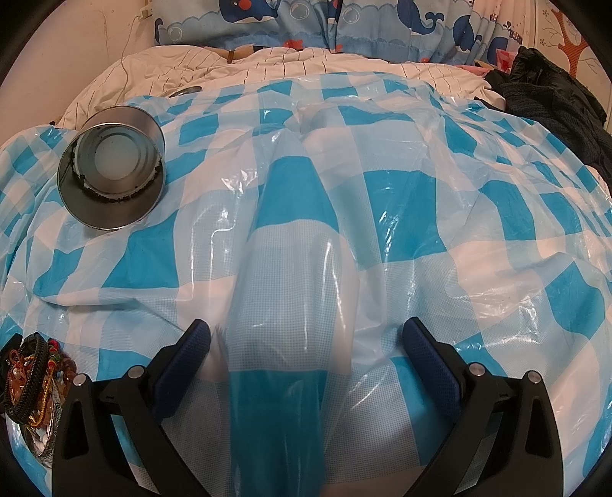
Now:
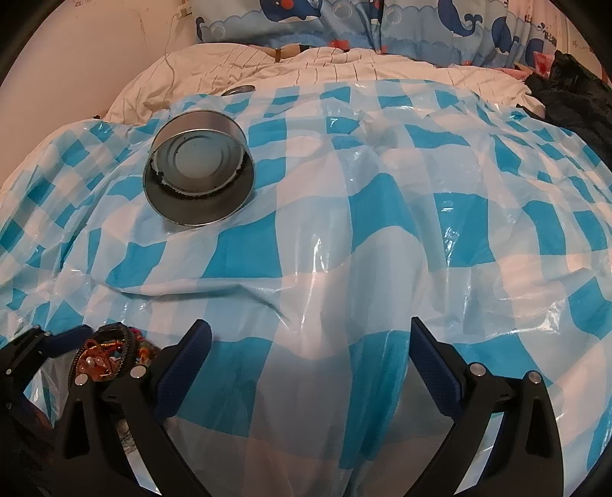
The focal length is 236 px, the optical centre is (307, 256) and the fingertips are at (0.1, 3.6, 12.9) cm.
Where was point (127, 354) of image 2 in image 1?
[36, 366]
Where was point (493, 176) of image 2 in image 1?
[443, 156]
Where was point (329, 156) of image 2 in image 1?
[244, 144]
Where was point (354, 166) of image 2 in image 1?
[269, 152]
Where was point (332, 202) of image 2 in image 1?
[238, 194]
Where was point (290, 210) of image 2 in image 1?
[191, 208]
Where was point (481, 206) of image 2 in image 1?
[427, 186]
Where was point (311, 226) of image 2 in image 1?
[209, 225]
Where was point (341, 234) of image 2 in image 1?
[245, 232]
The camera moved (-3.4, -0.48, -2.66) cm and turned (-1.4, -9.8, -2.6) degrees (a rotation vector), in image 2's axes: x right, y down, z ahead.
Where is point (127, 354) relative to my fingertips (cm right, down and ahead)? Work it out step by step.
Match in image 1: (36, 366)
Lens distortion: too large to triangulate
Depth ≈ 10.3 cm
Right of the camera ≈ -10.9 cm
Down from the camera ≈ 6.0 cm
From the fingertips = (right, down, depth) - fingertips = (-10.9, 6.0, 10.3) - (0.1, 3.6, 12.9) = (-11.0, 2.4, -2.6) cm
If I closed now, would that point be between the fingertips? no
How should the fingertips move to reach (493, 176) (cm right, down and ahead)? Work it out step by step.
Match in image 1: (443, 156)
Lens distortion: too large to triangulate
Depth ≈ 15.4 cm
Right of the camera ≈ 16.8 cm
Down from the camera ≈ -7.2 cm
From the fingertips = (right, down, depth) - fingertips = (16.8, -7.2, 15.4) - (0.1, 3.6, 12.9) = (16.7, -10.8, 2.5) cm
If I closed now, would that point be between the fingertips? no
